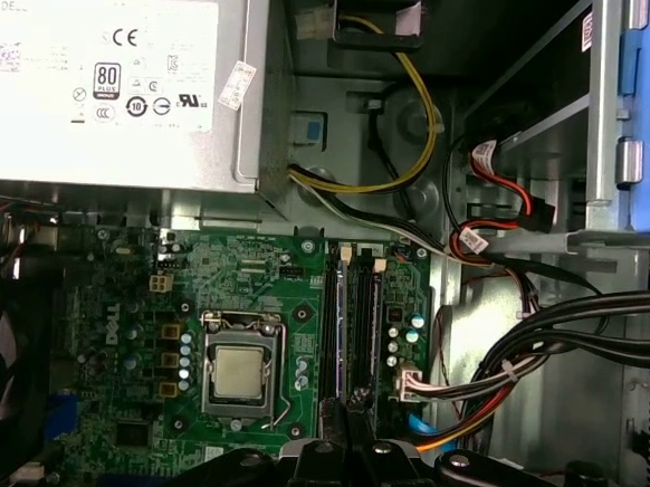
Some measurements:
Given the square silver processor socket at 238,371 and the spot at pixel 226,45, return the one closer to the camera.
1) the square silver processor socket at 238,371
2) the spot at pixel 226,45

2)

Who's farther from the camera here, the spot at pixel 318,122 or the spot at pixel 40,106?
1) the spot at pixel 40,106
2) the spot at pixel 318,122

2)

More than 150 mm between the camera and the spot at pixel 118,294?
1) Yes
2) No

1)

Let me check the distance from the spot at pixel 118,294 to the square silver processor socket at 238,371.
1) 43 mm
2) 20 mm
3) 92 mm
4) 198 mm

3)

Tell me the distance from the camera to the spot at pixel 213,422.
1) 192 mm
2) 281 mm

2)

